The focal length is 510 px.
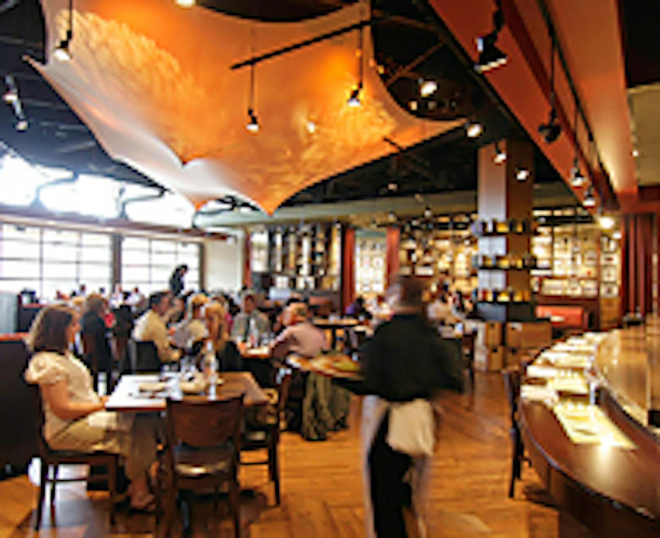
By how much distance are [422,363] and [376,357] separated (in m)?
0.23

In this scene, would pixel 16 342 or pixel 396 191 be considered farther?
pixel 396 191

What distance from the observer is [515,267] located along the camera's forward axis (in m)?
8.64

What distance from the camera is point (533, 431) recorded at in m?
2.44

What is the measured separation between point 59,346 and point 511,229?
721cm

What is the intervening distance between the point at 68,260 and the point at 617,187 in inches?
608

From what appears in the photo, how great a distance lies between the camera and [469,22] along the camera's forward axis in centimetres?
379

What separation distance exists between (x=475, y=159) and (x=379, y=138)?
5.30 meters

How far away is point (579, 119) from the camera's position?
6551 mm

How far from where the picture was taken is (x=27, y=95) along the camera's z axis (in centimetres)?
832

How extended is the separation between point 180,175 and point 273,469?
5912 millimetres

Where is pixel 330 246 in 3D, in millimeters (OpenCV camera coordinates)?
(24, -777, 17750)

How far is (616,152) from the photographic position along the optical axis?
24.7 ft

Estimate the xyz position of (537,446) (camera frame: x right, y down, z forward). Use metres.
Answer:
(0.91, 0.78, 2.22)

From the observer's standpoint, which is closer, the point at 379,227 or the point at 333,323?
the point at 333,323

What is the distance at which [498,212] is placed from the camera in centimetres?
890

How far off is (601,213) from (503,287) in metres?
3.74

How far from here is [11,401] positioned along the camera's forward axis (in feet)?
13.3

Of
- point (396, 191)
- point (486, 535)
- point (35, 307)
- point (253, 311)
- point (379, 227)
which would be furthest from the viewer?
point (379, 227)

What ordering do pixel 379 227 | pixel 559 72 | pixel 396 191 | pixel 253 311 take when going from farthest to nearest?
pixel 379 227, pixel 396 191, pixel 253 311, pixel 559 72

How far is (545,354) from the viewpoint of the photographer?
4867mm

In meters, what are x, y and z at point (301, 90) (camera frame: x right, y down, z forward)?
(-0.33, -2.08, 5.91)

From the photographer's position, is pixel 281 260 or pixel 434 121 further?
pixel 281 260
